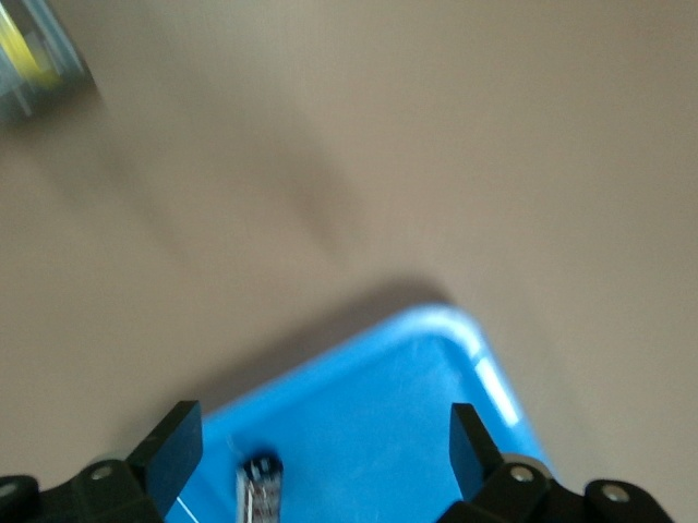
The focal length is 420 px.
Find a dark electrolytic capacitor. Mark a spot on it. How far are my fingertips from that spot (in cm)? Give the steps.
Where the fingertips would meet: at (325, 425), depth ≈ 16.4 cm
Dark electrolytic capacitor: at (260, 474), depth ≈ 27.5 cm
Ahead = object depth - fingertip depth = 27.5 - 16.4 = 11.1 cm
Right of the fingertips ≈ -5.0 cm
Down from the fingertips ≈ 7.4 cm
Straight-line distance = sqrt(ahead^2 + right^2 + down^2) = sqrt(11.1^2 + (-5.0)^2 + 7.4^2) = 14.2 cm
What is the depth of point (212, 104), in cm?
24.1
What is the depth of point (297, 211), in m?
0.256
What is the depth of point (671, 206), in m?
0.265
